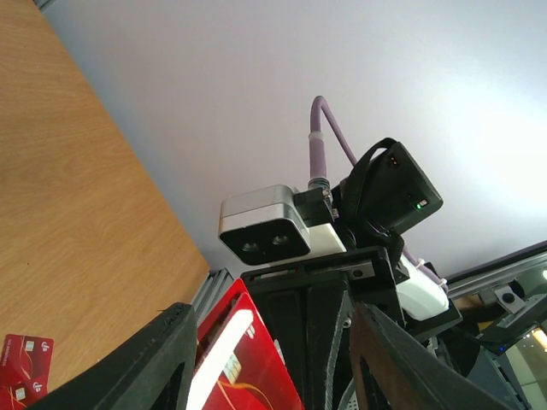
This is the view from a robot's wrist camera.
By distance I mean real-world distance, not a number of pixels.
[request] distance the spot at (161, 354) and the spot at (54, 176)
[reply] That's roughly 0.55 metres.
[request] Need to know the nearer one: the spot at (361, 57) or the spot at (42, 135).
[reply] The spot at (42, 135) is the nearer one.
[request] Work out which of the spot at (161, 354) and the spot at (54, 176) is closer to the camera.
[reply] That's the spot at (161, 354).
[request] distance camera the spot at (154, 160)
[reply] Around 0.78 metres.
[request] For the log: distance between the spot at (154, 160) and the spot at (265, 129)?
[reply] Somewhere around 0.27 metres.
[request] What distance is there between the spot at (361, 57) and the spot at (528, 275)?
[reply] Estimated: 0.61 metres.
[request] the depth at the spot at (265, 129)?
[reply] Estimated at 0.73 metres.
